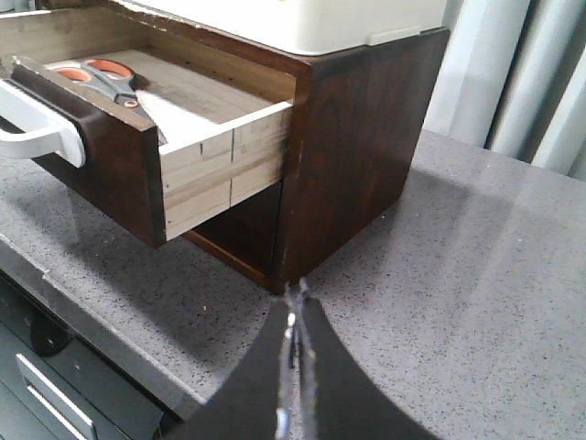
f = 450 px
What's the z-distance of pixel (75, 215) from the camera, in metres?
0.473 m
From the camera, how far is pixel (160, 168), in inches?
9.7 in
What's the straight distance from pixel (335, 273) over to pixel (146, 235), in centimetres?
22.4 cm
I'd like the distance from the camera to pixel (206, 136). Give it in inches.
10.5 in
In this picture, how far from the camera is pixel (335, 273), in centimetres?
44.7 cm
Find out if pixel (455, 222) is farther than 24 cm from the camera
yep
